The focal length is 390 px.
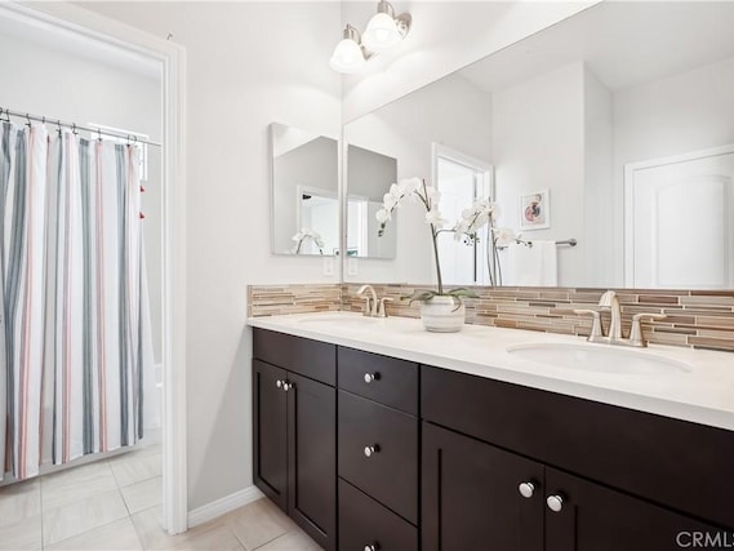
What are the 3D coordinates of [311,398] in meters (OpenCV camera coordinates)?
(-0.21, 0.47, 1.48)

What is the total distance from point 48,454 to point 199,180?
1707 mm

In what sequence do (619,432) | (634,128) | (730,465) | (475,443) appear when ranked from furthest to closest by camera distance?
(634,128) → (475,443) → (619,432) → (730,465)

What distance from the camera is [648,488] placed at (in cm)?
66

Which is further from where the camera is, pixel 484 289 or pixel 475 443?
pixel 484 289

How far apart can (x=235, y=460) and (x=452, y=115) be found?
6.09 ft

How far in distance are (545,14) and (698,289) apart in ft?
3.53

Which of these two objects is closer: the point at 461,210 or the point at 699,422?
the point at 699,422

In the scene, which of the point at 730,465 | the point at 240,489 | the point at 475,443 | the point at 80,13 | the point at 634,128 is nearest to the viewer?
the point at 730,465

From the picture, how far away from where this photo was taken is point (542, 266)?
1.40 meters

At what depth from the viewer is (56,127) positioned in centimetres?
225

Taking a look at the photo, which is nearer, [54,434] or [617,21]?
[617,21]

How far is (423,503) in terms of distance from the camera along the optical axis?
41.7 inches

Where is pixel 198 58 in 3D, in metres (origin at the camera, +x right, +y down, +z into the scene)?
(-0.73, -0.94, 1.72)

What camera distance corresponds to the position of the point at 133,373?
7.74 feet

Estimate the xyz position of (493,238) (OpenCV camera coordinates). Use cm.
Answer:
(51, -15, 154)

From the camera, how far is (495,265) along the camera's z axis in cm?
155

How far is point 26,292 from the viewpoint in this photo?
2.01m

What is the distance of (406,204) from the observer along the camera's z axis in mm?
1920

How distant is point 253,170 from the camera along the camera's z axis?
6.20ft

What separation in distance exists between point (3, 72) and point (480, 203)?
8.81 ft

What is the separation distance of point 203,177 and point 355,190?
794 millimetres

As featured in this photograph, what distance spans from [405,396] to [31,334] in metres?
2.01
